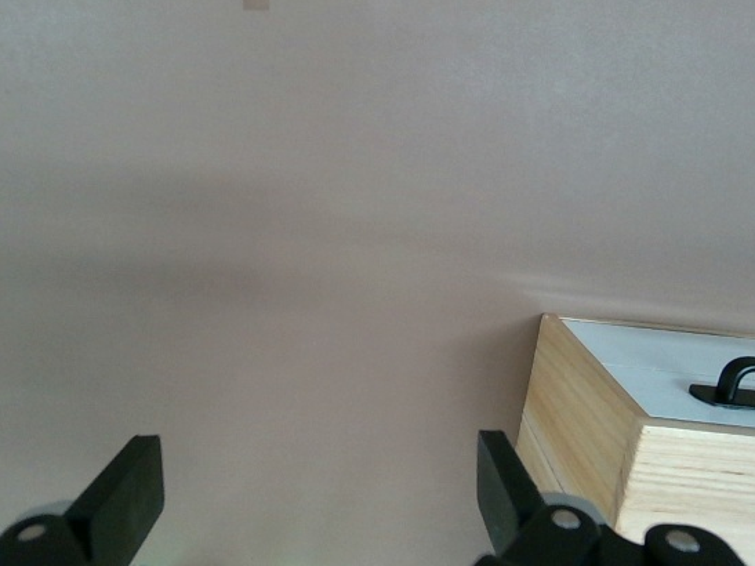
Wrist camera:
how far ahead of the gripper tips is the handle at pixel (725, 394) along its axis Around 22.0 centimeters.
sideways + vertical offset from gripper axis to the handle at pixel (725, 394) 28.1 centimeters right; 7.0 centimeters down.
